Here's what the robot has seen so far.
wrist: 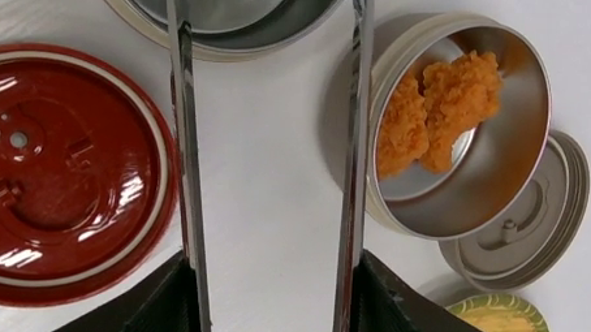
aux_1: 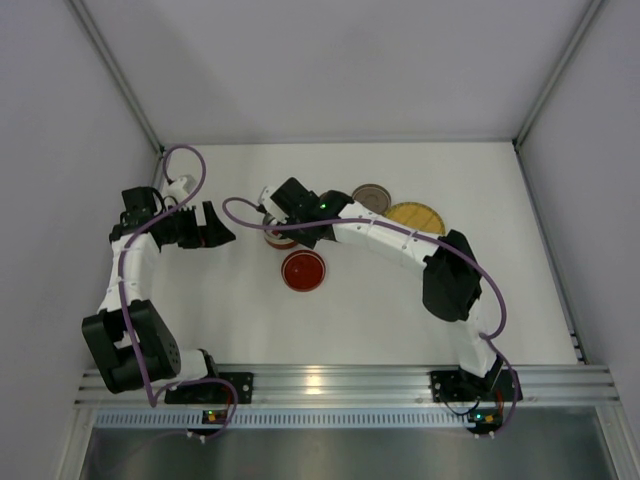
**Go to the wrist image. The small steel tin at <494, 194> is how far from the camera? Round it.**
I'd say 11 inches.

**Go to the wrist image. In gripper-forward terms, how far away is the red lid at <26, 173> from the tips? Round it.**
Around 3 inches to go.

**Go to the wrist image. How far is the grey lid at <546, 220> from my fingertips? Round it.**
Close to 11 inches.

